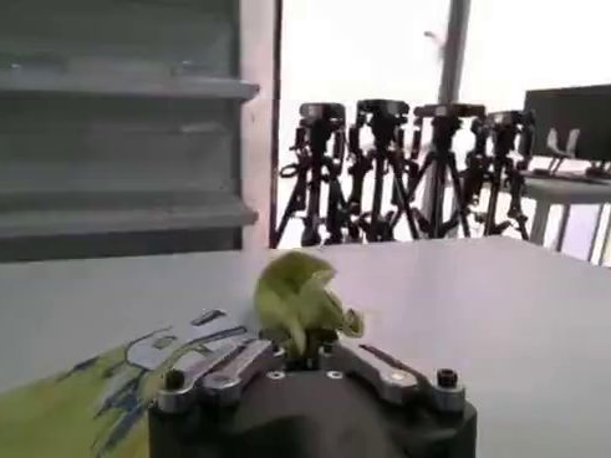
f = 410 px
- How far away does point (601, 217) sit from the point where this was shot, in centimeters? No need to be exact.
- That's 283 cm.
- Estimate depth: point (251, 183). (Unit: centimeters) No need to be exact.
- Somewhere near 158 cm.
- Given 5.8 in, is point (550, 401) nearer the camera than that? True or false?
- false
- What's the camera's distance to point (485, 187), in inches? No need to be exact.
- Estimated at 68 in.
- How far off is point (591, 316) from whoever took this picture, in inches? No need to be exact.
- 20 in.
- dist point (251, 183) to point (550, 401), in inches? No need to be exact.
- About 53 in apart.
